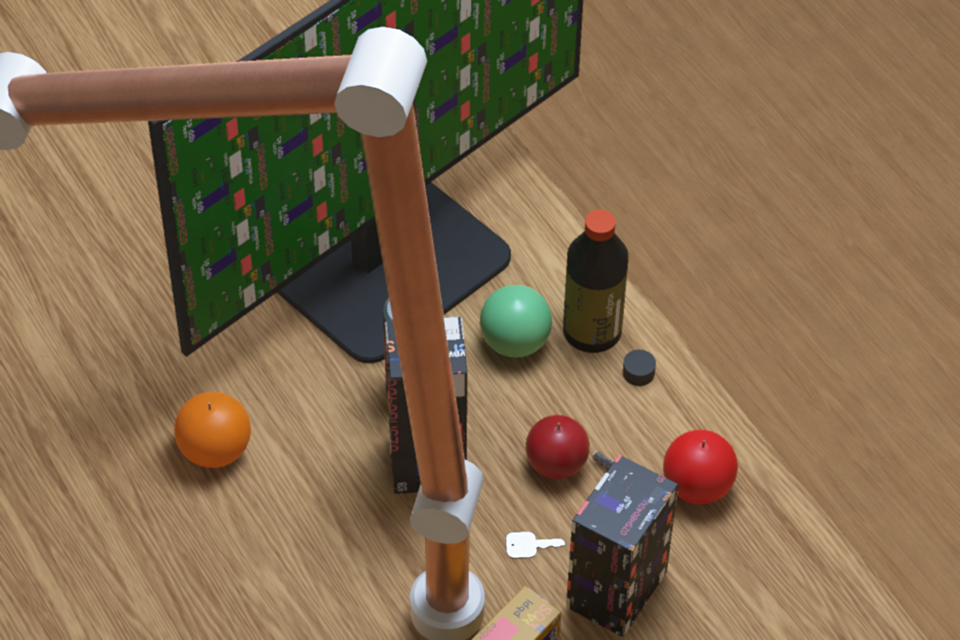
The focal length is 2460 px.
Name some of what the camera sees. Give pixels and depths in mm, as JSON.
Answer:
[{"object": "cap", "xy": [639, 367], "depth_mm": 2510}, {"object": "key", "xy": [527, 545], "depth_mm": 2396}]

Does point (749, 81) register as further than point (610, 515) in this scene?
Yes

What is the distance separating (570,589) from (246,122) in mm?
534

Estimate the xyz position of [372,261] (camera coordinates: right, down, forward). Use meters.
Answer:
(-0.113, -0.061, 2.584)

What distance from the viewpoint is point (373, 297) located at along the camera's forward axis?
2.574 m

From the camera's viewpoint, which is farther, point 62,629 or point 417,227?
point 62,629

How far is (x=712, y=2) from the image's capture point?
394.9cm

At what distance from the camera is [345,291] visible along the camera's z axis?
2578mm

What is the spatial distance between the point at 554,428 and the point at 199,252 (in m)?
0.390

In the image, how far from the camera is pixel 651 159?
3742 mm

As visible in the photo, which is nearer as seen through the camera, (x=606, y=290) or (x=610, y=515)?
(x=610, y=515)

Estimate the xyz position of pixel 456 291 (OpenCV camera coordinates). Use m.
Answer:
(-0.025, -0.030, 2.580)

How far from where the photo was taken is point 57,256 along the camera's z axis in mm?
2616

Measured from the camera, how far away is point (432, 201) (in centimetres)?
265.5

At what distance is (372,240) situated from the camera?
255.7cm

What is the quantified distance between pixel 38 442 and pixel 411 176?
775mm

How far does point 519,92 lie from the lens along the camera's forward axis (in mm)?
2574

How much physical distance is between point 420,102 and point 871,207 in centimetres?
140.3
